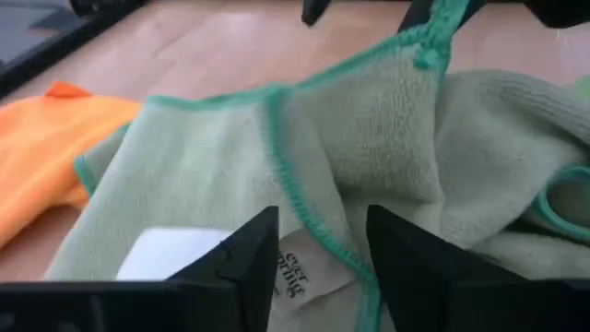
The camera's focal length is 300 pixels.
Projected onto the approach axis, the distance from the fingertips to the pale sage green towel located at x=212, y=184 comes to 3.3 centimeters.
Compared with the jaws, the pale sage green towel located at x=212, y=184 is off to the left.
